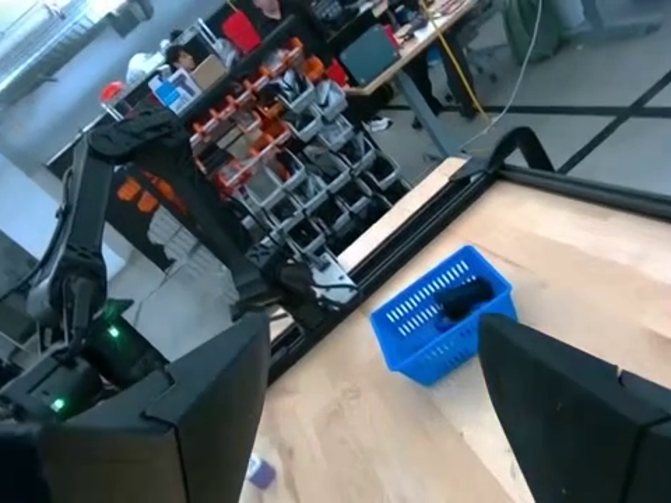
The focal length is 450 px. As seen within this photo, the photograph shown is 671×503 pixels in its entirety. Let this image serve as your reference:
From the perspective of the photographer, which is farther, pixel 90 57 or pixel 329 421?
pixel 90 57

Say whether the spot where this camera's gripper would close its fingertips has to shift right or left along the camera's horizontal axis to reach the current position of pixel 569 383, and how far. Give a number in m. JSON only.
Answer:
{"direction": "right", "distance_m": 0.028}

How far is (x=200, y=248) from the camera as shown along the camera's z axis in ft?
9.074

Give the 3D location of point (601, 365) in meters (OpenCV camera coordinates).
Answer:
(0.045, 0.019, 0.076)

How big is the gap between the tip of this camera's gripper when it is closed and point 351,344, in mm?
562

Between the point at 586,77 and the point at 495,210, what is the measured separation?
2.409 metres

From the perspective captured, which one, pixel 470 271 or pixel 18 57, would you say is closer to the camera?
pixel 470 271

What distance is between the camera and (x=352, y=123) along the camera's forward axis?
229.1cm

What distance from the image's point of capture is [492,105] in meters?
3.070

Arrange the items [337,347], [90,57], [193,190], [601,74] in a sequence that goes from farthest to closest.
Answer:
[90,57]
[601,74]
[337,347]
[193,190]

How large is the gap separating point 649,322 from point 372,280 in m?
0.382

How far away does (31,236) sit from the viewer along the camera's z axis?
4.695 m

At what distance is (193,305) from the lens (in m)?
3.718

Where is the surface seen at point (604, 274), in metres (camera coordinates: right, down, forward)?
(0.277, 0.024, 0.467)

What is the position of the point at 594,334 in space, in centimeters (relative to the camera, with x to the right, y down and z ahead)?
(24.4, 7.9, 42.7)

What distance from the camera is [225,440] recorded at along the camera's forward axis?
7.4 cm

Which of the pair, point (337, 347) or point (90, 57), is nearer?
point (337, 347)

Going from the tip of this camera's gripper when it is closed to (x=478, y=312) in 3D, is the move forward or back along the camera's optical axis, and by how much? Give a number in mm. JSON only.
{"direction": "forward", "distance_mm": 356}

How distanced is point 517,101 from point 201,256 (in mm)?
2225

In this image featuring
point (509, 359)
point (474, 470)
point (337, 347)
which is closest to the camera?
point (509, 359)

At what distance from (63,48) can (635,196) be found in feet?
16.429

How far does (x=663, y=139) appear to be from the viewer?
1.824 m

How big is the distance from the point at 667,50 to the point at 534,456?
9.437 ft

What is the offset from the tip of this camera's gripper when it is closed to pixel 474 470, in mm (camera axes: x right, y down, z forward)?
(116, 177, 295)

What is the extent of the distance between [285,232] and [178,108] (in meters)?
0.778

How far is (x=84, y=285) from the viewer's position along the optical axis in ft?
1.470

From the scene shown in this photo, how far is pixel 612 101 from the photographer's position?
2.233 m
